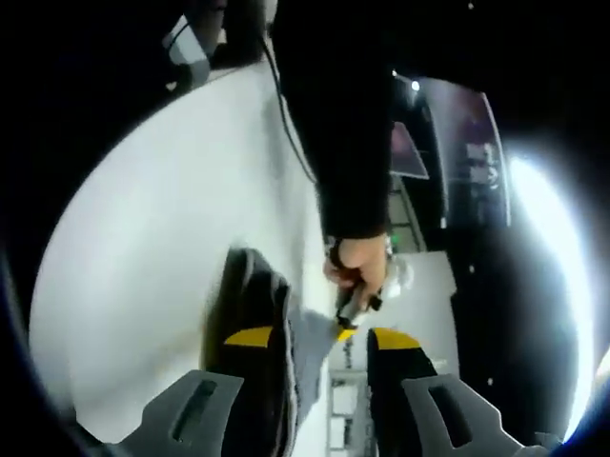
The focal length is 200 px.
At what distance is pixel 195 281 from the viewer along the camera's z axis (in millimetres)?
92

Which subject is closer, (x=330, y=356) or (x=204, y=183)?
(x=204, y=183)

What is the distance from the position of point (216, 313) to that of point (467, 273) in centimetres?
335.7

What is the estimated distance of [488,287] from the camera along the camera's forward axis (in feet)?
6.501

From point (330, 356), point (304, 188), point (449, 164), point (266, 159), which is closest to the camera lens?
point (266, 159)

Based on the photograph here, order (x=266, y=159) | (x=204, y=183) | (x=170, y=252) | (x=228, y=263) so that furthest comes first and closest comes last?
(x=266, y=159) > (x=228, y=263) > (x=204, y=183) > (x=170, y=252)

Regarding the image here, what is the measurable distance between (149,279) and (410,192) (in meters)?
4.772

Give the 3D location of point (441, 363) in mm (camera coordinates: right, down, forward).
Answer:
(1762, 1797, 2064)

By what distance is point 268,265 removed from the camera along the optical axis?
0.556 ft

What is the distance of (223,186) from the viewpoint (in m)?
0.127

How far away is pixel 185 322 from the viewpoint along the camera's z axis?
78mm

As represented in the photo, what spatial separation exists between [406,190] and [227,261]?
15.839 feet

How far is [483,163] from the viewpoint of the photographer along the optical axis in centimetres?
53.1

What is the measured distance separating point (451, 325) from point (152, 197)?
3329 millimetres

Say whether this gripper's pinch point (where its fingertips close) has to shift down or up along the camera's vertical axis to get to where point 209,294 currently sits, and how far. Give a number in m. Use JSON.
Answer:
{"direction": "up", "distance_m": 0.022}

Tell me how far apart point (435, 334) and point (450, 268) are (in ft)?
3.681

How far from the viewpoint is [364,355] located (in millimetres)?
2349

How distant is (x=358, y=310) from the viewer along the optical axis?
326 millimetres

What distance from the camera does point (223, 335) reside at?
0.111 m

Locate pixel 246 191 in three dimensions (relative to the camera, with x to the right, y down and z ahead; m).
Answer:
(-0.062, -0.039, 0.164)

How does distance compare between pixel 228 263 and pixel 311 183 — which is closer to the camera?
pixel 228 263

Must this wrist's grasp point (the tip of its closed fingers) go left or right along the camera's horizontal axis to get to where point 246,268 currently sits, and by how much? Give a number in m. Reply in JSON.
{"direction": "left", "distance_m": 0.061}

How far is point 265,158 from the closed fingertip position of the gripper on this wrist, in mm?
181

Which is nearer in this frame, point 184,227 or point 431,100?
point 184,227

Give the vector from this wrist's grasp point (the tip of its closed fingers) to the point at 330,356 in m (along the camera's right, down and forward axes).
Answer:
(0.155, 1.570, 2.283)

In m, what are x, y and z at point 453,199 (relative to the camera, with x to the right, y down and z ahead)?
(0.461, -0.129, 0.572)

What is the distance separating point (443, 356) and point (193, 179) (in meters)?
3.274
